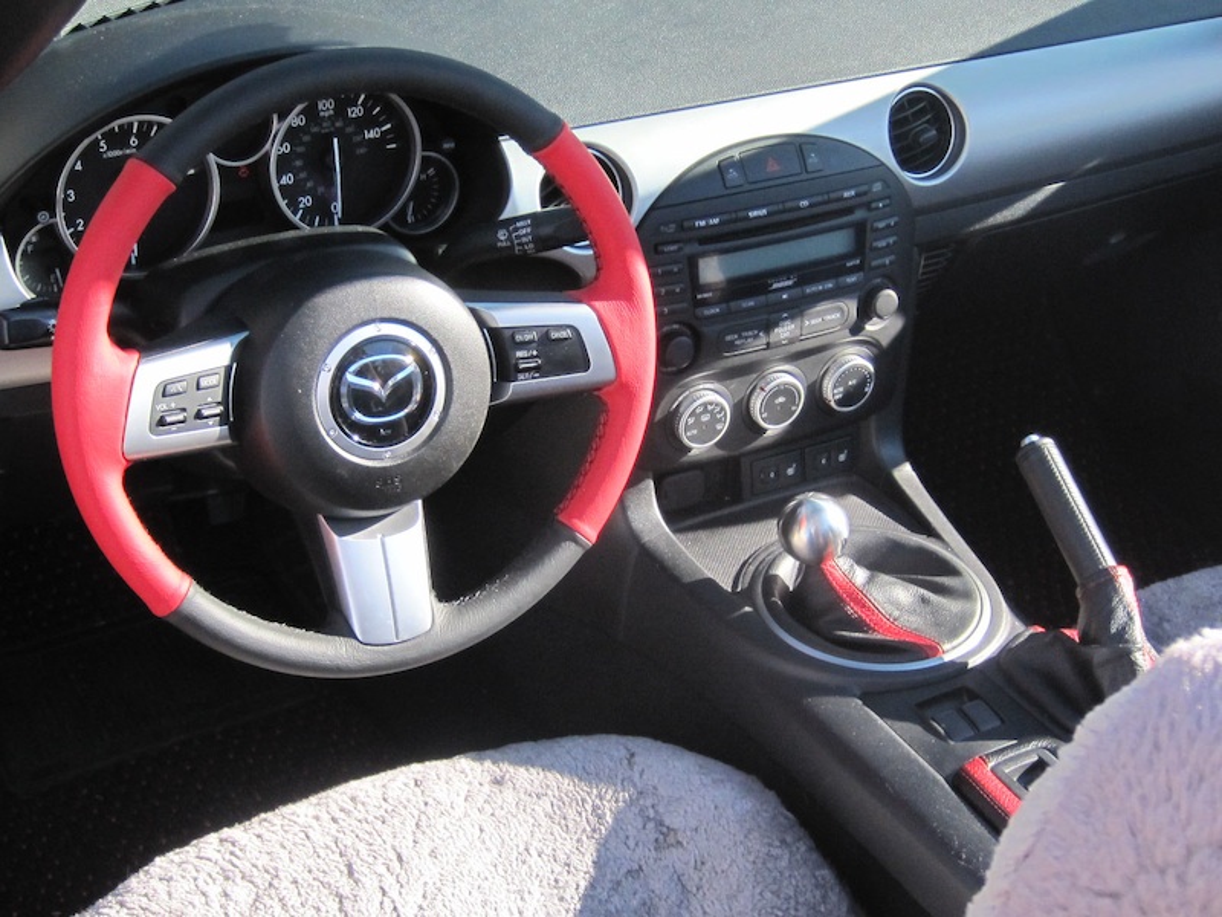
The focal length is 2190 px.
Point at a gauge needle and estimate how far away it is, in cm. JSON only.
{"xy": [338, 182], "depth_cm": 143.1}
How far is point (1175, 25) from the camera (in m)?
1.825
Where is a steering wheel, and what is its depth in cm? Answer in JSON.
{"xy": [345, 379], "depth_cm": 130.7}
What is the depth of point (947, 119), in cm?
169.7
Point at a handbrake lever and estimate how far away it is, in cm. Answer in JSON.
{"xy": [1089, 567], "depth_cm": 153.4}
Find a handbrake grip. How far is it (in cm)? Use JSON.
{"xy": [1063, 508], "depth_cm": 154.4}
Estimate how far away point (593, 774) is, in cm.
149.4
